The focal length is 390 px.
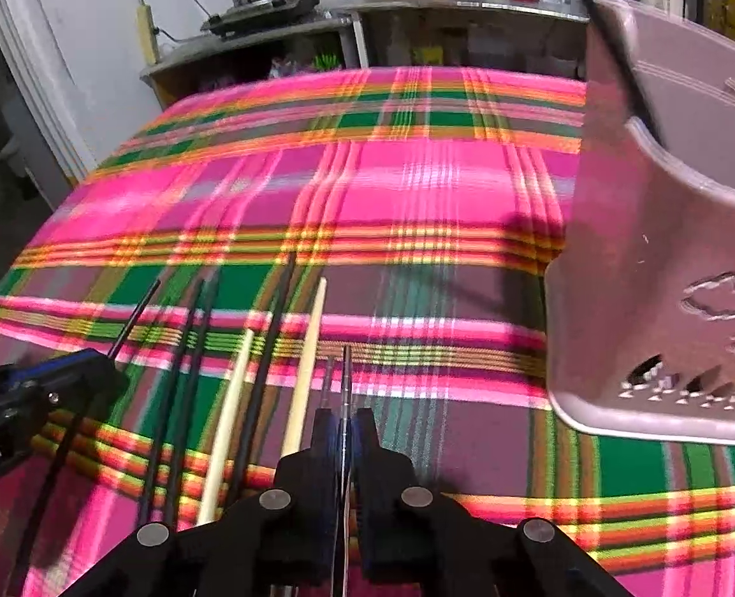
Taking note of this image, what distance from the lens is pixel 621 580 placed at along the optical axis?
9.1cm

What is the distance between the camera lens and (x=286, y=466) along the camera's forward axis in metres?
0.089

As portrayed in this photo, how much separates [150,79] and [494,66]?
3.977 ft

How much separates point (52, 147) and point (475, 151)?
139.9cm

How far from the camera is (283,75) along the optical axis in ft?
3.586

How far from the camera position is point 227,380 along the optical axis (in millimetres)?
170

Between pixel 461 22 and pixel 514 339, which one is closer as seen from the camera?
pixel 514 339

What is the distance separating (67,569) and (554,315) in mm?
261

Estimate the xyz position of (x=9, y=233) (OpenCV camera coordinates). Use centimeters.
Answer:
(-252.3, -52.9, 189.9)

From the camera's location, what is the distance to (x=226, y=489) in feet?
0.443

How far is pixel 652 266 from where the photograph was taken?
81 millimetres

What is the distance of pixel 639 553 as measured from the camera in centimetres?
9.6

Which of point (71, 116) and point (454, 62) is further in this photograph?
point (454, 62)

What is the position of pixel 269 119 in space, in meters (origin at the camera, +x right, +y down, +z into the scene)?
(-0.097, -0.187, 0.368)

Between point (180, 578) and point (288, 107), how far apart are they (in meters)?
0.425

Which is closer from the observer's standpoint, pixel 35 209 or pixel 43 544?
pixel 43 544

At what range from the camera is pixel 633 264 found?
0.286 feet
